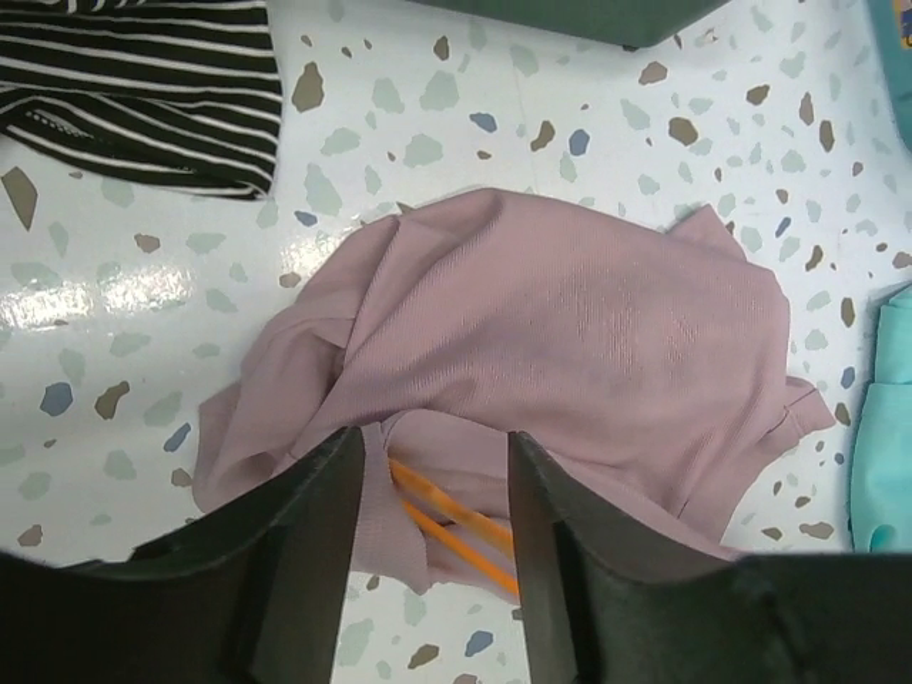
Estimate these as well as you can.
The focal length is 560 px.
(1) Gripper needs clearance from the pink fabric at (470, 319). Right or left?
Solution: left
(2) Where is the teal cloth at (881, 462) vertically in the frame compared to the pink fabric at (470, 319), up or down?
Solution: down
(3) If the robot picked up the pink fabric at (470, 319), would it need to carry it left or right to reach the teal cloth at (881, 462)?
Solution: right
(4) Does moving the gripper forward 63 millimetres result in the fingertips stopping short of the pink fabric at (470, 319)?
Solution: yes
